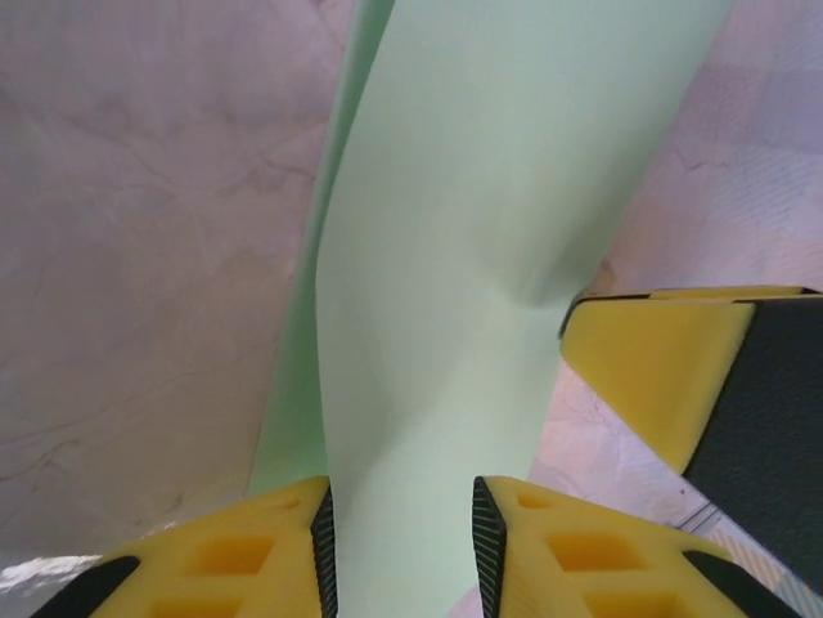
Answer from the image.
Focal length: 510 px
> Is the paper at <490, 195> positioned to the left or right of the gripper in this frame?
right
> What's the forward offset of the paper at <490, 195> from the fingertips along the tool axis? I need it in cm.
3.9 centimetres
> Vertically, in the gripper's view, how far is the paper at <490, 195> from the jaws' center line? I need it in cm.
up: 4.7 centimetres
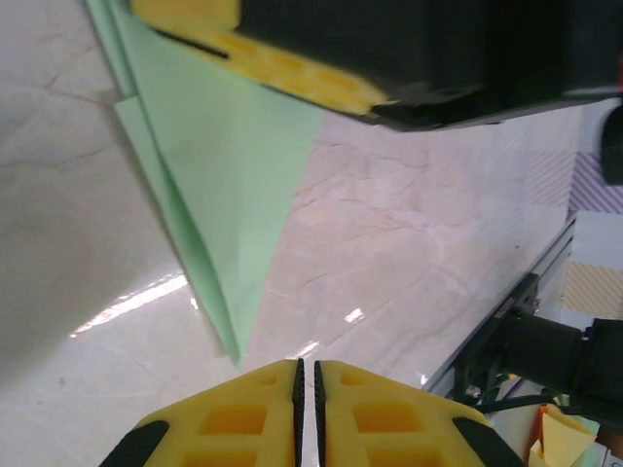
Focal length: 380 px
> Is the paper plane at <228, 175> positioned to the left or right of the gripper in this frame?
left
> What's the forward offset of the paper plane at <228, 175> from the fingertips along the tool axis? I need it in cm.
5.5 centimetres
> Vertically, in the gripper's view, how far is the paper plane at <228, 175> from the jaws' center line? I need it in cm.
up: 3.4 centimetres
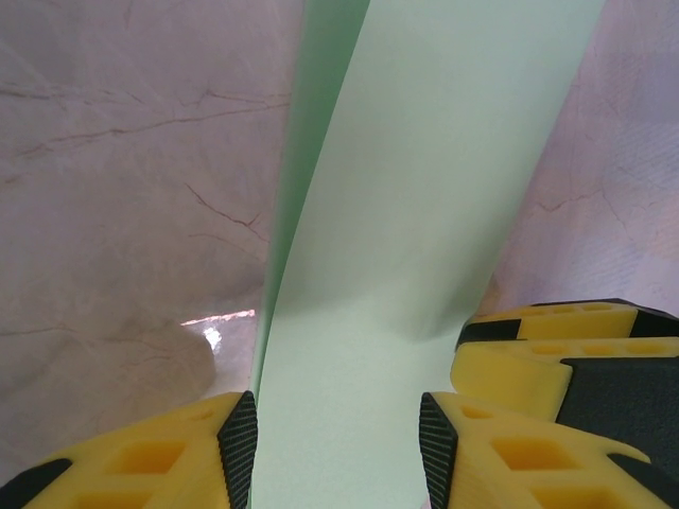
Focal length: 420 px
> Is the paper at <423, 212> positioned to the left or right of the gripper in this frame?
right
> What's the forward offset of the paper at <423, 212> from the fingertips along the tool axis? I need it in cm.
5.0 centimetres
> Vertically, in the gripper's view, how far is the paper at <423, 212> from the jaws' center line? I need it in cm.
up: 2.9 centimetres
